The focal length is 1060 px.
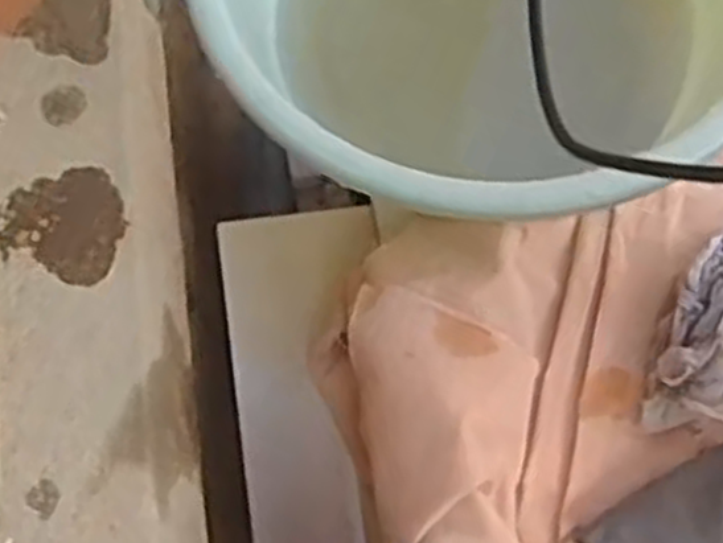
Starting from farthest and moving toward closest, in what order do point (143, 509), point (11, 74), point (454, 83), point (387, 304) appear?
point (454, 83)
point (387, 304)
point (11, 74)
point (143, 509)

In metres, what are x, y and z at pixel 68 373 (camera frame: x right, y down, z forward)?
(-0.090, 0.031, 0.332)

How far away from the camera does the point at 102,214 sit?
1.142ft

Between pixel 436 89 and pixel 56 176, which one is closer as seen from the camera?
pixel 56 176

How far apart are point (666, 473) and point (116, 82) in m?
0.35

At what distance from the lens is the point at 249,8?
62.1 centimetres

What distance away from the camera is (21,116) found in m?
0.36

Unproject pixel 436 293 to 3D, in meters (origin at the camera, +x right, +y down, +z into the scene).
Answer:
(0.040, 0.012, 0.561)

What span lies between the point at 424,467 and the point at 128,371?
21.8 centimetres

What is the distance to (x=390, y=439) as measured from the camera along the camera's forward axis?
528 millimetres

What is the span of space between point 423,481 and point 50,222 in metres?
0.24

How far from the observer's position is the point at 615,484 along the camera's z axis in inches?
21.74

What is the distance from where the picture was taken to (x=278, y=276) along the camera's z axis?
61.8 centimetres

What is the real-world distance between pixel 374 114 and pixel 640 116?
0.544ft

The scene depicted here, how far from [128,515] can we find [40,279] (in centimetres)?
8.1

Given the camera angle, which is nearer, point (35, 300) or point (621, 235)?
point (35, 300)

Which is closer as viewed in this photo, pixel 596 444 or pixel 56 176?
pixel 56 176

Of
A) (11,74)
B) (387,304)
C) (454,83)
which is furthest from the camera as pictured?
(454,83)

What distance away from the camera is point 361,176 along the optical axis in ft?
1.68

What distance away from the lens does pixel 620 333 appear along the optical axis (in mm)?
582

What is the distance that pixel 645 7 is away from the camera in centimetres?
66.1

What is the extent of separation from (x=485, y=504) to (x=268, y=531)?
4.73 inches

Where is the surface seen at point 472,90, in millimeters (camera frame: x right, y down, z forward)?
(68, -111, 646)
